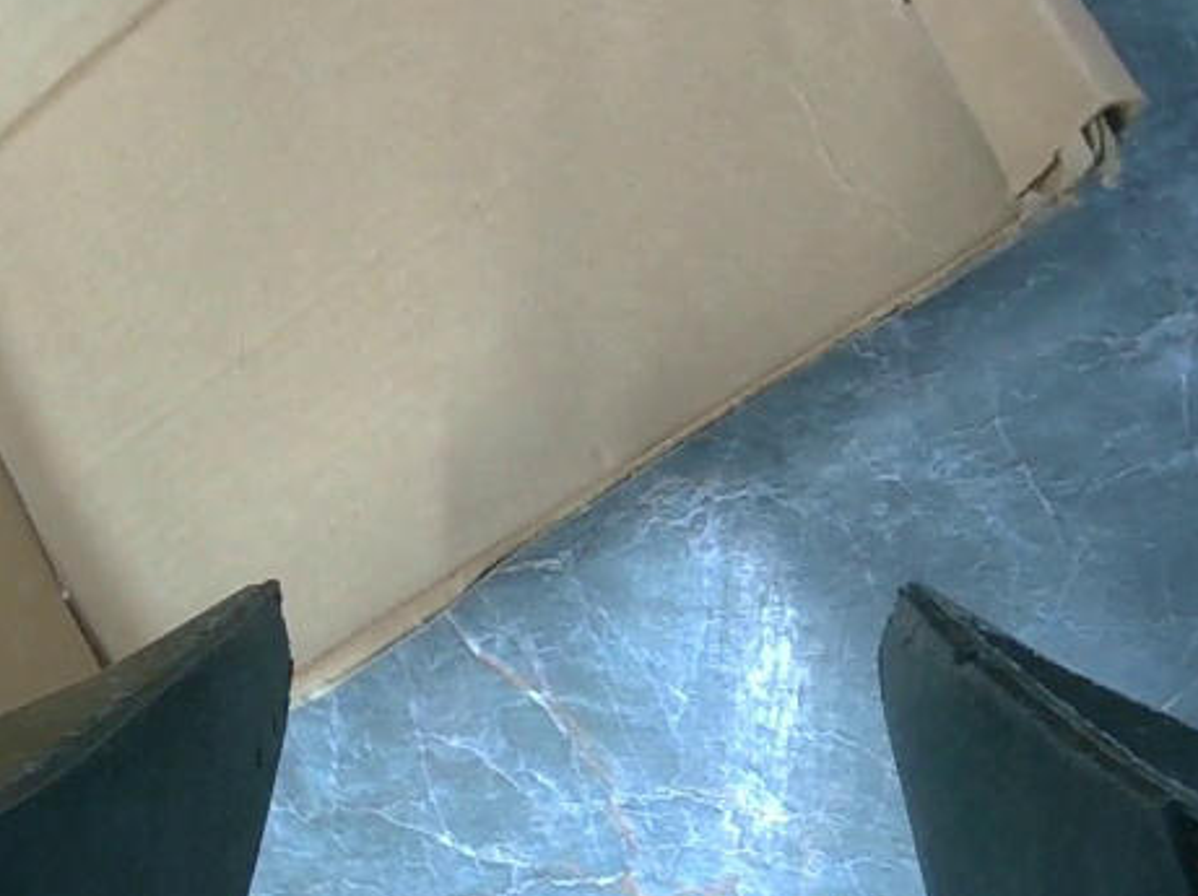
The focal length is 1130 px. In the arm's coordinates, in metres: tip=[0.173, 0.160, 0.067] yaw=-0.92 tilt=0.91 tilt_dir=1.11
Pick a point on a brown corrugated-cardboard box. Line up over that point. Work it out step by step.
Brown corrugated-cardboard box: pixel (344, 177)
Spot straight below the gripper: (754, 545)
Gap right in the image: about -0.082 m
Gap up in the image: about 0.069 m
Image right, in the arm's axes = (cos(yaw), sin(yaw)) = (cos(-0.92), sin(-0.92)) = (0.606, -0.796)
Image up, in the arm's axes = (-sin(yaw), cos(yaw)) = (0.796, 0.606)
Move = gap right * image right + gap up * image up = -0.082 * (0.606, -0.796) + 0.069 * (0.796, 0.606) = (0.005, 0.107) m
New position = tip + move = (0.173, 0.160) + (0.005, 0.107) = (0.178, 0.267) m
Length of the move = sqrt(0.005^2 + 0.107^2) = 0.107 m
Lined up before moving (within 0.02 m)? 0.107 >= 0.02, so no
